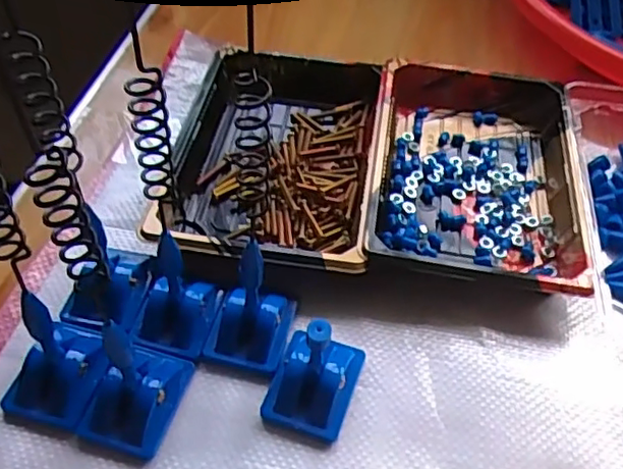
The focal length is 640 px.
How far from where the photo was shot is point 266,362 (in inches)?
10.96

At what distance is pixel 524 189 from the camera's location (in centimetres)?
35.5

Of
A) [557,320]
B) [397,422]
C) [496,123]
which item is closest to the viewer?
[397,422]

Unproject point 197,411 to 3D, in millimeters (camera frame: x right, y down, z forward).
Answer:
(-48, 75, 270)

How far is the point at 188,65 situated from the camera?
42.9 cm

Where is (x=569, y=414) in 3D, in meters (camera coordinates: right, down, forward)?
(0.109, 0.076, 0.269)

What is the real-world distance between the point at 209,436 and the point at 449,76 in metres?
0.26

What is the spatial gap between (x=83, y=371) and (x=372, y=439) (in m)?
0.12

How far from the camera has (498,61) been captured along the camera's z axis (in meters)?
0.44

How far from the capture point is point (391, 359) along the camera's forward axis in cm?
28.8

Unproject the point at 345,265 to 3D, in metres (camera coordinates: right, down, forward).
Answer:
(0.016, 0.014, 0.297)

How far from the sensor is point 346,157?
36.5 cm

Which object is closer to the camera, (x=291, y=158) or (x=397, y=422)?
(x=397, y=422)

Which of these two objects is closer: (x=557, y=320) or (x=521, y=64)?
(x=557, y=320)

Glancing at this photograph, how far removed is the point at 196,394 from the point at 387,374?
3.29 inches

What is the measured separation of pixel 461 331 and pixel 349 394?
0.06 meters

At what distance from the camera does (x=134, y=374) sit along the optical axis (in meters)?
0.26

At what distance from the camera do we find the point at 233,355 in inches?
11.08

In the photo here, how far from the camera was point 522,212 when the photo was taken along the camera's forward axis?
34.3cm

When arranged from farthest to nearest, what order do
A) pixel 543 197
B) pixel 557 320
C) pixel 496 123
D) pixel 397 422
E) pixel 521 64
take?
pixel 521 64 > pixel 496 123 > pixel 543 197 > pixel 557 320 > pixel 397 422

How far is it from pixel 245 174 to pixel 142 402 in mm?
147

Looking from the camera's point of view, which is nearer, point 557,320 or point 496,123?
point 557,320

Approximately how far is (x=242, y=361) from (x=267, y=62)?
0.677ft
